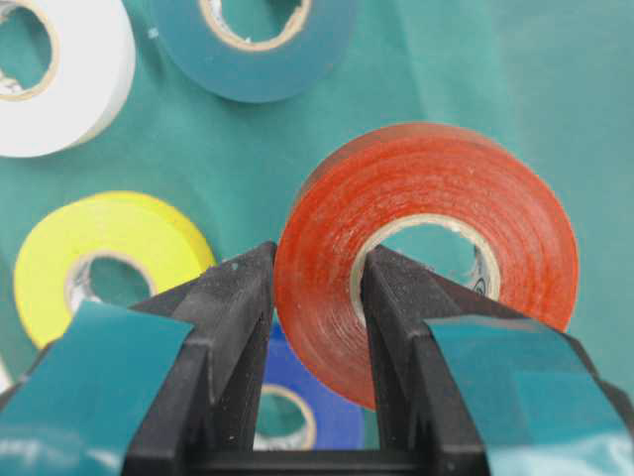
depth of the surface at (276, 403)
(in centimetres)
From the lens, the surface at (276, 403) is about 26.8 cm away.
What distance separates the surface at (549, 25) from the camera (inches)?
From the lens, the surface at (549, 25) is about 9.0 in away.
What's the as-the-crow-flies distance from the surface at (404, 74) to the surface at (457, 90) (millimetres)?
As the crow flies, the surface at (404, 74) to the surface at (457, 90) is 20 mm.
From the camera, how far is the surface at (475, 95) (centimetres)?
The distance between the lens and the surface at (475, 95) is 23.4 cm.
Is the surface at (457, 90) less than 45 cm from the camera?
yes
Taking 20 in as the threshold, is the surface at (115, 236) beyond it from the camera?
no
